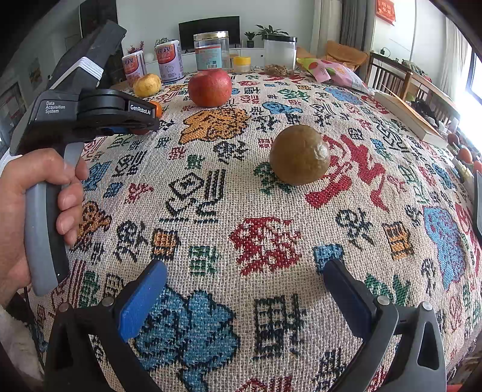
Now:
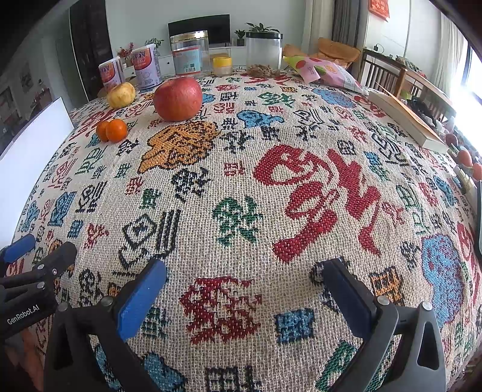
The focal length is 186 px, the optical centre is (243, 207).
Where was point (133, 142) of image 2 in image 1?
[168, 122]
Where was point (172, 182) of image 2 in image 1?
[214, 151]
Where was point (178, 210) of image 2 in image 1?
[223, 169]
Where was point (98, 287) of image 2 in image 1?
[140, 235]
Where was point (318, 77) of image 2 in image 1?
[329, 77]
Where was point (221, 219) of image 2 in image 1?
[262, 176]
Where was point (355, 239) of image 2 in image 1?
[367, 197]
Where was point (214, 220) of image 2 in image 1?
[256, 176]
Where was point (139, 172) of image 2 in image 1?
[180, 143]
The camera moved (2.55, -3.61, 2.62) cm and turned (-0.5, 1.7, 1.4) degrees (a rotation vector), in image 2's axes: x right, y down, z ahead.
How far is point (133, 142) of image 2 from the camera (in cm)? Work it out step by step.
Same point in image 1: (168, 122)
Lens distortion: too large to triangulate
Depth ≈ 19.6 cm
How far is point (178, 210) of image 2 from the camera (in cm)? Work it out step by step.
Same point in image 1: (223, 169)
Lens distortion: small
Without the rotation = (223, 169) rotated by (0.5, -1.7, -1.4) degrees = (216, 168)
Shift in y = 168 − 210 = -42 px
Pixels from centre = 168 − 207 = -39 px
Depth = (focal length × move down − pixels from centre × move ahead) / shift = (186 × (-3.61) − (-39) × 2.62) / (-42) = (-671.46 − (-102.18)) / (-42) = -569.28 / (-42) = 13.6 cm
